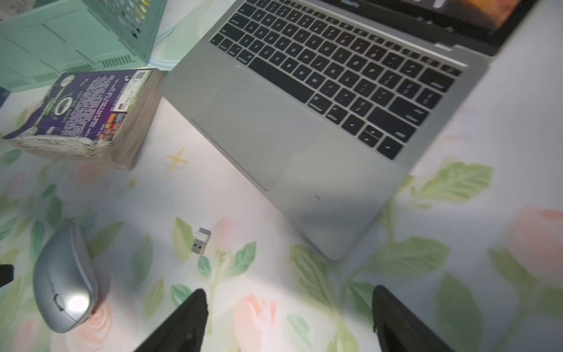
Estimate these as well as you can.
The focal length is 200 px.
<question>Is the silver-grey laptop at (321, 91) found on the right side of the jaws from the camera's view?</question>
<answer>Yep</answer>
<question>Is the wireless mouse found on the right side of the jaws from the camera's view?</question>
<answer>Nope</answer>
<question>i need the depth for the wireless mouse
Answer in inches. Number only.</question>
<answer>8.1</answer>
<question>Suppose you drive the end effector forward by 10 inches. Would you still come up short of the silver-grey laptop?</question>
<answer>Nope</answer>
